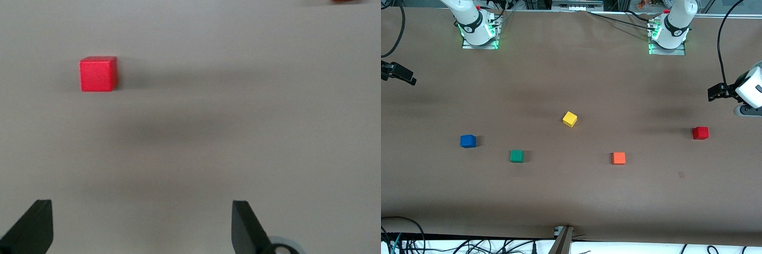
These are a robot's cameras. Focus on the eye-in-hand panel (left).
- Fingertips to the red block near (99,73): how far?
- 0.323m
